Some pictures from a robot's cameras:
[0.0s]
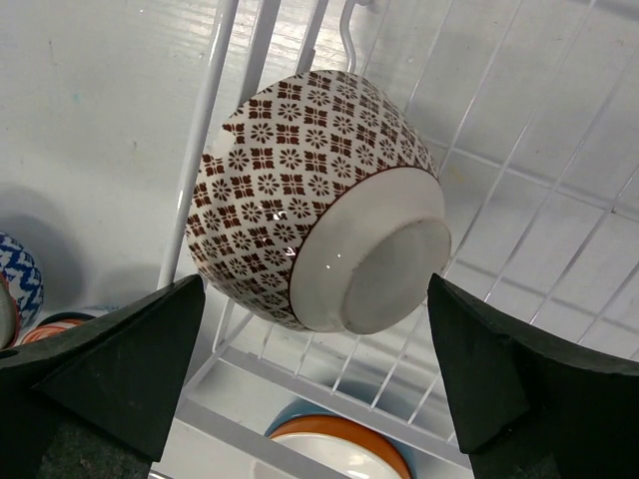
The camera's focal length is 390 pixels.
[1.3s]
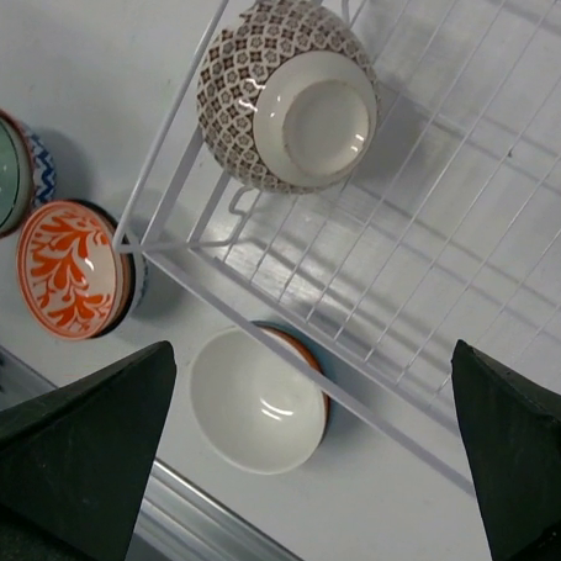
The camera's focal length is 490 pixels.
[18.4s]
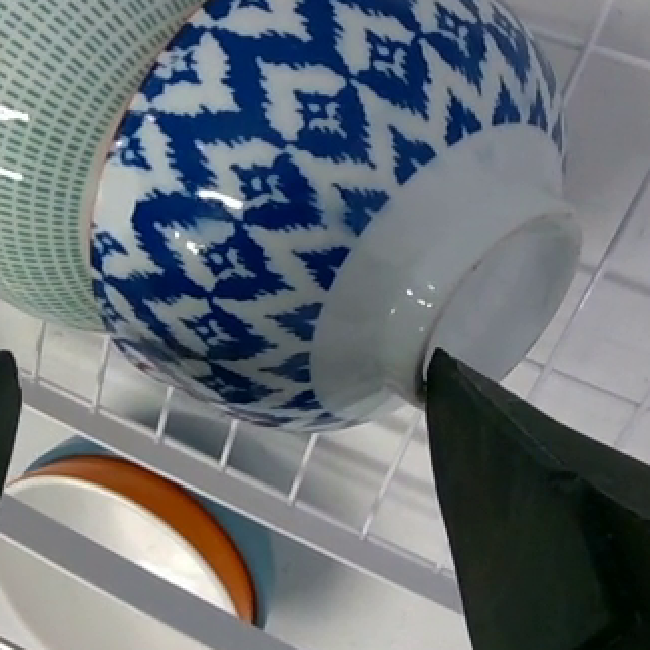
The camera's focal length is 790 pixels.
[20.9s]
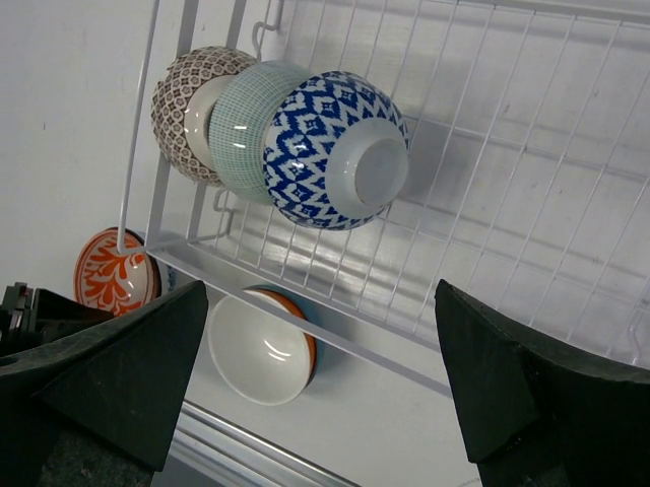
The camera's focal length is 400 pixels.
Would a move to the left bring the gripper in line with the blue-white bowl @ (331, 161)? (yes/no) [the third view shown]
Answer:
no
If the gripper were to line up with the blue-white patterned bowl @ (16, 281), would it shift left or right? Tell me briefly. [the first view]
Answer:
It's left for the blue-white patterned bowl @ (16, 281).
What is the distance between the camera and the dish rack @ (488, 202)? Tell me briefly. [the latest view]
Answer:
I'd estimate 0.337m.
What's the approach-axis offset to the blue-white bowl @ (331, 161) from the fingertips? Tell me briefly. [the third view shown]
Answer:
Around 0.016m forward.
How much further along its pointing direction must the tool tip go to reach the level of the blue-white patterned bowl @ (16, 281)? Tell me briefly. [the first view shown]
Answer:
Approx. 0.075m.
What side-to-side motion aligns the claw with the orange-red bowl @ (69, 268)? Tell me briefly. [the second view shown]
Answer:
For the orange-red bowl @ (69, 268): 0.232m to the left.
